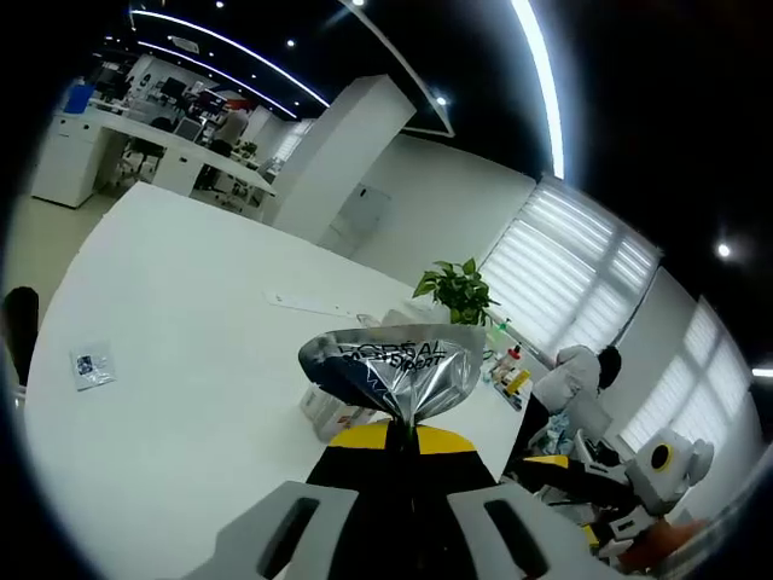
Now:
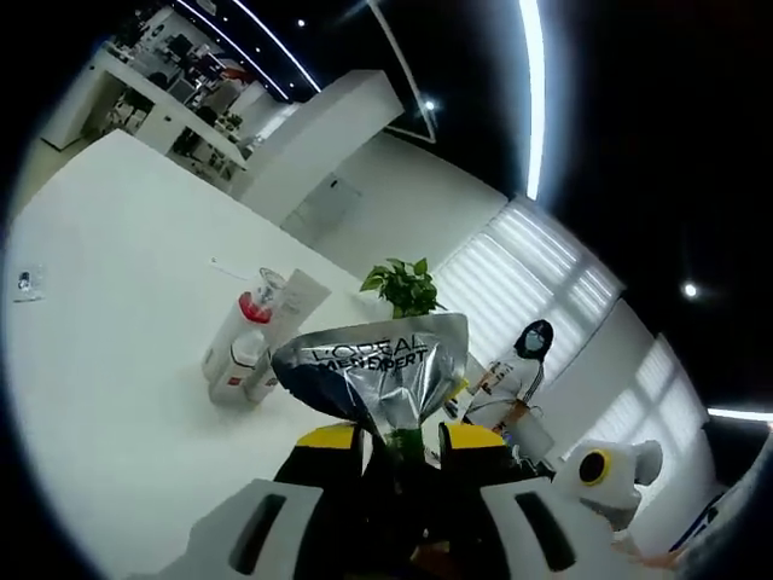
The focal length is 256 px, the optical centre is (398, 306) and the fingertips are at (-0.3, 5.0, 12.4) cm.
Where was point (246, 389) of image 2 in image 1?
[347, 421]
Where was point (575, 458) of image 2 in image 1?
[649, 447]
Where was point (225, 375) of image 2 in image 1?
[334, 415]
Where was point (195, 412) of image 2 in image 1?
[302, 450]
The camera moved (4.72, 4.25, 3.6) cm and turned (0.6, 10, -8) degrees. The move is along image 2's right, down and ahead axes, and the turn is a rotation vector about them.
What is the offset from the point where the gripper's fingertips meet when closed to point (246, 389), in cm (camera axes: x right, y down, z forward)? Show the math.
Same point in image 1: (347, 421)
Lens distortion: too large to triangulate
Depth ≈ 28.5 cm
Right of the camera ≈ -20.2 cm
Down from the camera ≈ 11.1 cm
Offset = (right, down, depth) - fingertips = (-20.2, 11.1, 28.5) - (-0.3, 5.0, 12.4) = (-19.9, 6.1, 16.1) cm
Between the fingers? no
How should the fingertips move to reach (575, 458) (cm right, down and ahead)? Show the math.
Same point in image 1: (649, 447)
Lens distortion: too large to triangulate
Depth ≈ 13.1 cm
Right of the camera ≈ 13.2 cm
Down from the camera ≈ 11.4 cm
Offset = (right, down, depth) - fingertips = (13.2, 11.4, 13.1) - (-0.3, 5.0, 12.4) = (13.5, 6.4, 0.7) cm
Between the fingers? no
